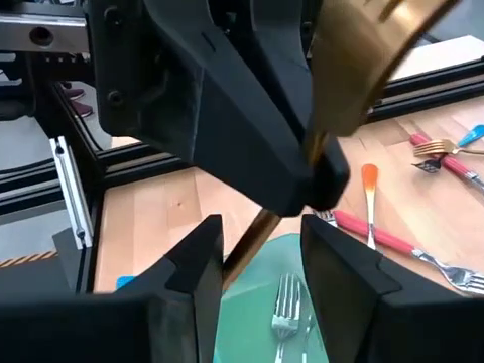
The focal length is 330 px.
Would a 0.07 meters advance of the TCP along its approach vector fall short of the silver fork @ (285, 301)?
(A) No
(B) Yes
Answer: B
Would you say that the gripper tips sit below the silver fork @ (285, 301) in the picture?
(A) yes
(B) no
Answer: B
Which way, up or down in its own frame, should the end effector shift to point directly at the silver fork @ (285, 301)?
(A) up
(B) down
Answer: B
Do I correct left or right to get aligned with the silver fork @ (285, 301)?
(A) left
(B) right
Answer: B
